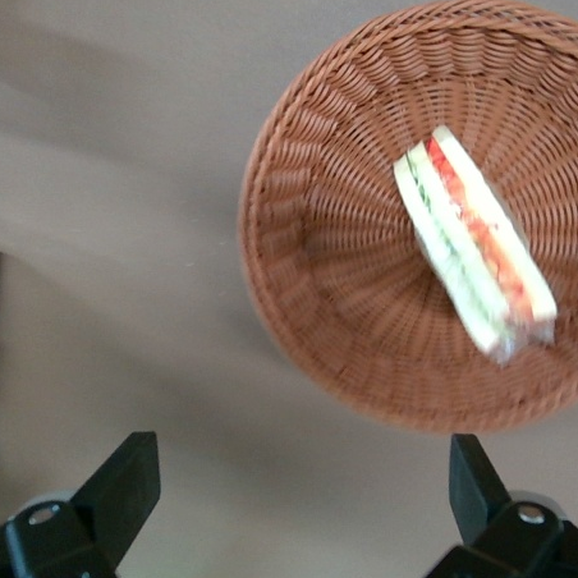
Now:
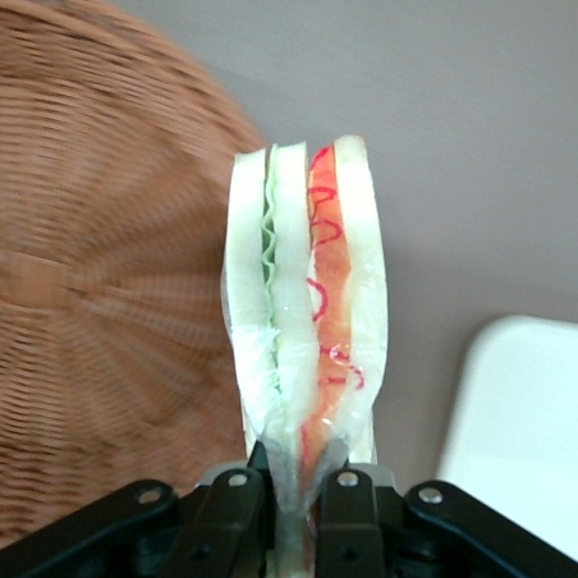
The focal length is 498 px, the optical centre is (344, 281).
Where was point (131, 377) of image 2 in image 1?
hidden
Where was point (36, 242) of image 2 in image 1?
hidden
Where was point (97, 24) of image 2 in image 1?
[576, 44]
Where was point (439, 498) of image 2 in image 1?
on the gripper
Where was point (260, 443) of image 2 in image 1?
on the gripper
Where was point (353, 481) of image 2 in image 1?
on the gripper
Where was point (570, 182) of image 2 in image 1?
out of view
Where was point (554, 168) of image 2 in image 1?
out of view
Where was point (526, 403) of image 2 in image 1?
out of view
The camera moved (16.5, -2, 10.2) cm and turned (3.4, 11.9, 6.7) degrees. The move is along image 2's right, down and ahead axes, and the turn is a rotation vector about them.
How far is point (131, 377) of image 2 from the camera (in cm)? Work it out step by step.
Same point in image 1: hidden, so can't triangulate
Depth by eye: about 30.0 cm
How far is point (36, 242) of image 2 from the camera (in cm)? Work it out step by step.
Same point in image 1: hidden, so can't triangulate
Depth by eye: about 27.8 cm
